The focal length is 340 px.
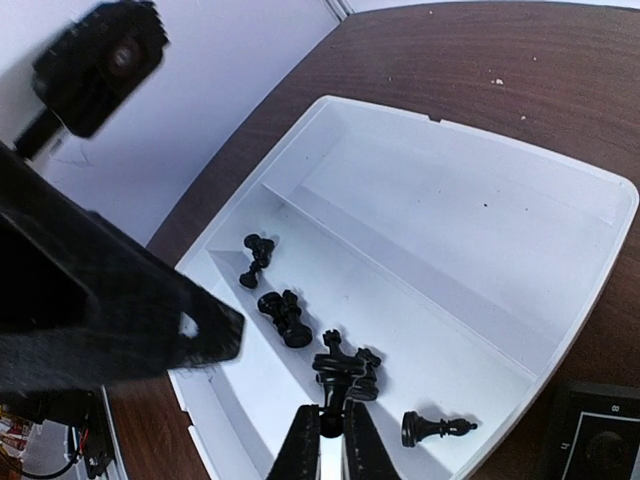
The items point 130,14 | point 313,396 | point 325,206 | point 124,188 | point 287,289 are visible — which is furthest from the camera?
point 124,188

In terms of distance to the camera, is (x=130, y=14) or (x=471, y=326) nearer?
(x=130, y=14)

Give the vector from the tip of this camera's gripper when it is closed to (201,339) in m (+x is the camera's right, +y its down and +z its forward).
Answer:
(-0.039, -0.023, 0.004)

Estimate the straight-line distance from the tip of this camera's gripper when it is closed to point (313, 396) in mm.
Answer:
97

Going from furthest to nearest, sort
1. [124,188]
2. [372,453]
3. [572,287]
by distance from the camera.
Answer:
[124,188], [572,287], [372,453]

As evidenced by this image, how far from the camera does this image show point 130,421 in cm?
29.5

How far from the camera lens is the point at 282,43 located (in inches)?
21.43

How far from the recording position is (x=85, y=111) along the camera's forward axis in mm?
97

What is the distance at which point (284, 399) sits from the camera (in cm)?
21.0

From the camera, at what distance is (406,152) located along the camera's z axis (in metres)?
0.264

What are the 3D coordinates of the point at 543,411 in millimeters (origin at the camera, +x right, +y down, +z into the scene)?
(107, 85, 128)

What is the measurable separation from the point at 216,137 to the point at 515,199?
47.5 centimetres

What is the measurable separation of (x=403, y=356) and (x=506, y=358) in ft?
0.193

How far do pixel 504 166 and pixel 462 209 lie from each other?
4.0cm

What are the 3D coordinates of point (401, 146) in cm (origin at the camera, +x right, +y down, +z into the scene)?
(6.3, -7.5, 26.9)

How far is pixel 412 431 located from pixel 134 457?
0.299 metres

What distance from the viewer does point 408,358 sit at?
0.181m

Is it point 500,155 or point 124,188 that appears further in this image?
point 124,188

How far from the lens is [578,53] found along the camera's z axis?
0.703ft

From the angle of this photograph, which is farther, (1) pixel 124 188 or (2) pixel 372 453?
(1) pixel 124 188

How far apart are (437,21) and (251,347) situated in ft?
1.410

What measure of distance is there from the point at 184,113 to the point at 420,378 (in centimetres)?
50.3

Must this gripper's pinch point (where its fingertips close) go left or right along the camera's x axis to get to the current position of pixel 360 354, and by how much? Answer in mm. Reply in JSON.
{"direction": "right", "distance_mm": 19}

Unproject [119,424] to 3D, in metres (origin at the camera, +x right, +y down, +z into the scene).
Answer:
(-0.237, 0.216, 0.301)

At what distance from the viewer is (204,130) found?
51.4 centimetres

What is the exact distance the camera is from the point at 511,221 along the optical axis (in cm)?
18.6

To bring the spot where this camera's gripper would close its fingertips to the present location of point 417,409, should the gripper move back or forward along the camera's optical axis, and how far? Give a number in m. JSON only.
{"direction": "forward", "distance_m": 0.070}
